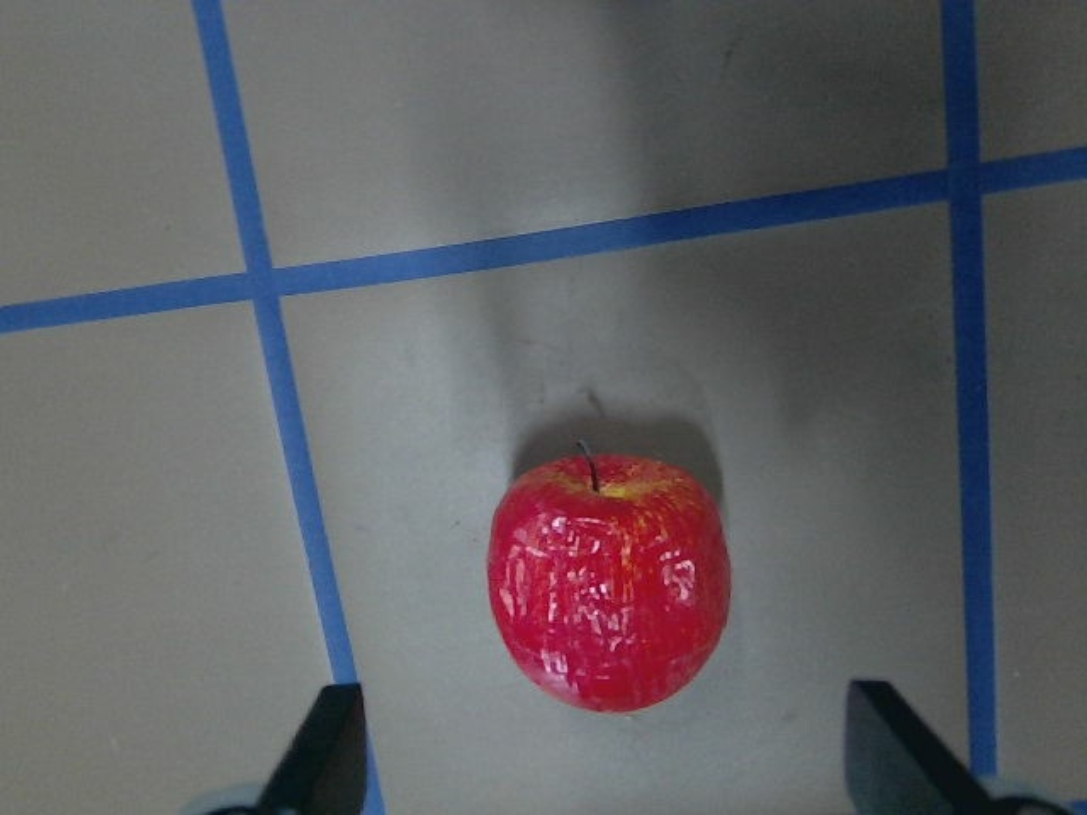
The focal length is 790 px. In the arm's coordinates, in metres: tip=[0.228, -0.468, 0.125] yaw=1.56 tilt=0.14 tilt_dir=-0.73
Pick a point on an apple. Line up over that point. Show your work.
Apple: at (608, 576)
Spot straight below the gripper: (613, 568)
Offset right in the image ≈ -0.001 m
Offset up in the image ≈ -0.002 m
Image right, in the arm's axes = (cos(yaw), sin(yaw)) = (cos(1.56), sin(1.56)) = (0.011, 1.000)
Image up, in the arm's axes = (-sin(yaw), cos(yaw)) = (-1.000, 0.011)
Move = offset right × image right + offset up × image up = -0.001 × (0.011, 1.000) + (-0.002) × (-1.000, 0.011) = (0.002, -0.001) m
Goal = tip + move = (0.228, -0.468) + (0.002, -0.001) = (0.230, -0.469) m
Length of the move = √(0.002² + (-0.001)²) = 0.002 m
Lined up to begin with (within 0.02 m)? 0.002 < 0.02, so yes
